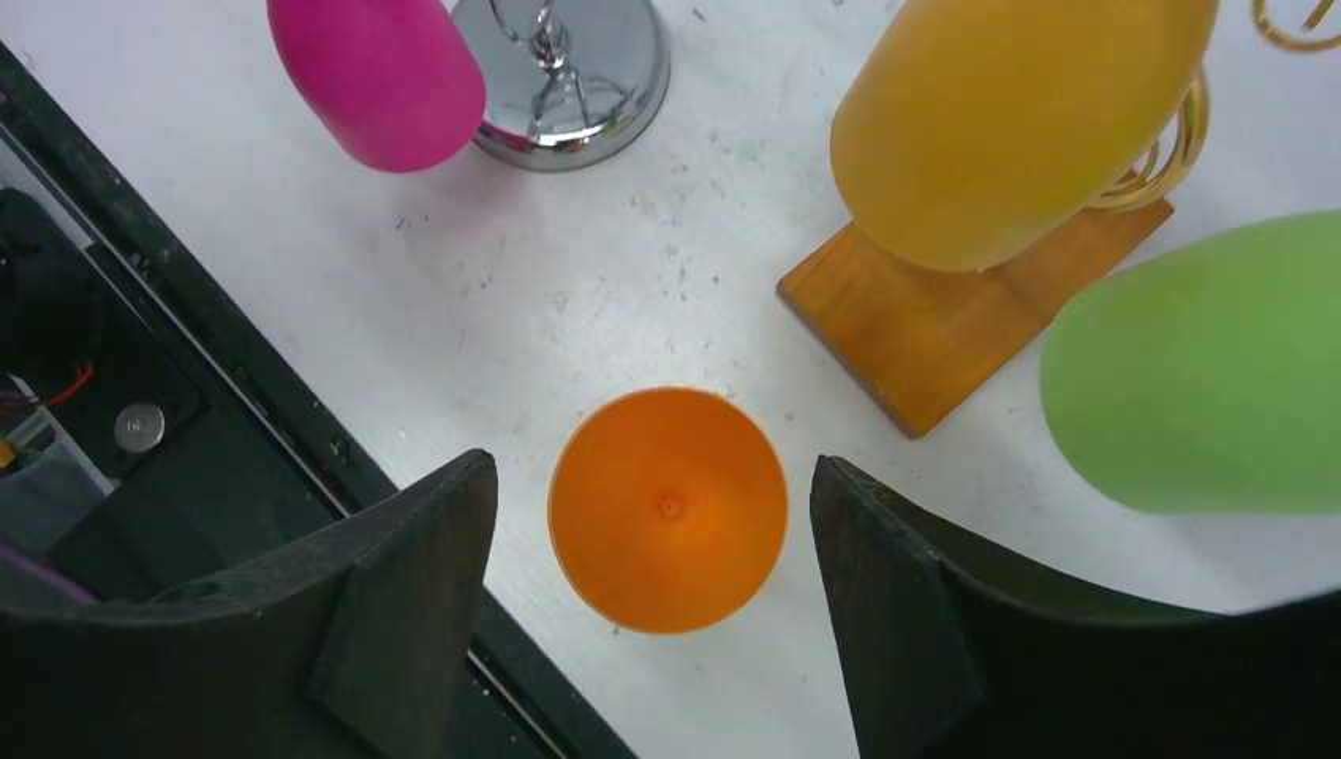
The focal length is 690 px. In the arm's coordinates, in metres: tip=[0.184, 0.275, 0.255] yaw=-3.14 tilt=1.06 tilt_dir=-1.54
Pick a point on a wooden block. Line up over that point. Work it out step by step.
Wooden block: pixel (924, 328)
Going straight down, the gripper lands at: (671, 487)
Offset right in the image ≈ 0.142 m
Offset up in the image ≈ 0.093 m
Image right, in the arm's axes = (cos(yaw), sin(yaw)) = (cos(-3.14), sin(-3.14)) = (-1.000, -0.002)
Image up, in the arm's axes = (-sin(yaw), cos(yaw)) = (0.002, -1.000)
Move = offset right * image right + offset up * image up = 0.142 * (-1.000, -0.002) + 0.093 * (0.002, -1.000) = (-0.142, -0.093) m
Target = tip + move = (0.184, 0.275) + (-0.142, -0.093) = (0.042, 0.182) m
Length of the move = sqrt((-0.142)^2 + (-0.093)^2) = 0.170 m
Lined up before the move (within 0.02 m)? 0.170 >= 0.02, so no
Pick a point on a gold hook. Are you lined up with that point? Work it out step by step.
Gold hook: pixel (1189, 138)
Going straight down, the gripper lands at: (671, 487)
Offset right in the image ≈ 0.193 m
Offset up in the image ≈ 0.125 m
Image right, in the arm's axes = (cos(yaw), sin(yaw)) = (cos(-3.14), sin(-3.14)) = (-1.000, -0.002)
Image up, in the arm's axes = (-sin(yaw), cos(yaw)) = (0.002, -1.000)
Move = offset right * image right + offset up * image up = 0.193 * (-1.000, -0.002) + 0.125 * (0.002, -1.000) = (-0.193, -0.125) m
Target = tip + move = (0.184, 0.275) + (-0.193, -0.125) = (-0.009, 0.150) m
Length of the move = sqrt((-0.193)^2 + (-0.125)^2) = 0.230 m
Lined up (within 0.02 m)? 0.230 >= 0.02, so no
